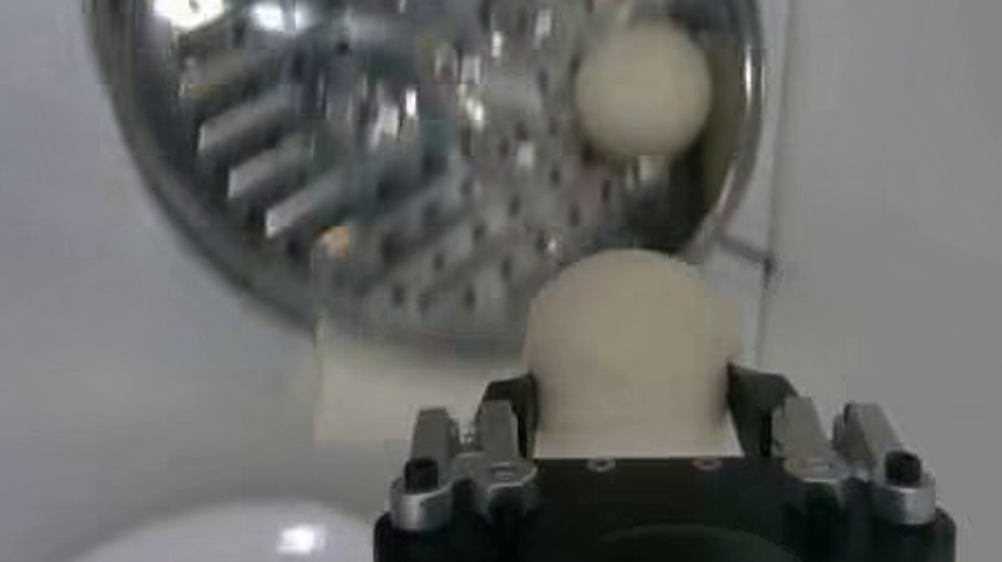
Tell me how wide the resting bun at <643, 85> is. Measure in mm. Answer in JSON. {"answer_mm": 72}
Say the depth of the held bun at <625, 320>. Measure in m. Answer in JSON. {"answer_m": 0.229}
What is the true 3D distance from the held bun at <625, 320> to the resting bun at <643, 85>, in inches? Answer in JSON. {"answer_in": 7.5}
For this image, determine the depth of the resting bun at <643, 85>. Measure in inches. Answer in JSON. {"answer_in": 15.4}
